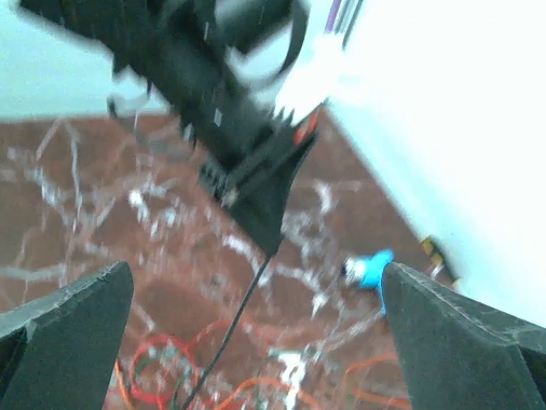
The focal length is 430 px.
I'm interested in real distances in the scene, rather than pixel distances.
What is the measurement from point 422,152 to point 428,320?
24.64 inches

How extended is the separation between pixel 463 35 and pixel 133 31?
1.628 feet

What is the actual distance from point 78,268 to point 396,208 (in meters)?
0.487

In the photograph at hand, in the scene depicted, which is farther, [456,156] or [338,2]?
[338,2]

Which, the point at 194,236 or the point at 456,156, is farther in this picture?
the point at 456,156

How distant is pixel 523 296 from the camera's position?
22.14 inches

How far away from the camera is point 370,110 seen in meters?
0.789

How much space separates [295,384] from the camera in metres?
0.463

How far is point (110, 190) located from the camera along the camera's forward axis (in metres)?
0.582

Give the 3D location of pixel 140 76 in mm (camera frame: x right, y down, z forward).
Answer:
(-94, -91, 300)

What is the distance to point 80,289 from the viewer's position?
10.8cm

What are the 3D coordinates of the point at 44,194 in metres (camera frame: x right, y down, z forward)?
(-0.303, -0.014, 0.550)

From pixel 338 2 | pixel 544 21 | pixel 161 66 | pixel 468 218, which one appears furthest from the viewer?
pixel 338 2

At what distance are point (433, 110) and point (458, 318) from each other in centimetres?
62.6

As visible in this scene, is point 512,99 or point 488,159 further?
point 488,159

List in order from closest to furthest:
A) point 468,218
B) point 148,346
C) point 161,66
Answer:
point 161,66 < point 148,346 < point 468,218

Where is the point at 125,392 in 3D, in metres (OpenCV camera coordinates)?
(-0.149, 0.189, 0.415)

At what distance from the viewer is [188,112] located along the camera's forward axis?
1.030 feet

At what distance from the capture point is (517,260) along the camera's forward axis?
56.3 cm

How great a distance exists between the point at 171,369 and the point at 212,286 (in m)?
0.114

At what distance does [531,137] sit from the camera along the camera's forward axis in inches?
20.72

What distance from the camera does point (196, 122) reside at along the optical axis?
31.8 cm

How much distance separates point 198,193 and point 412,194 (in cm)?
35.9
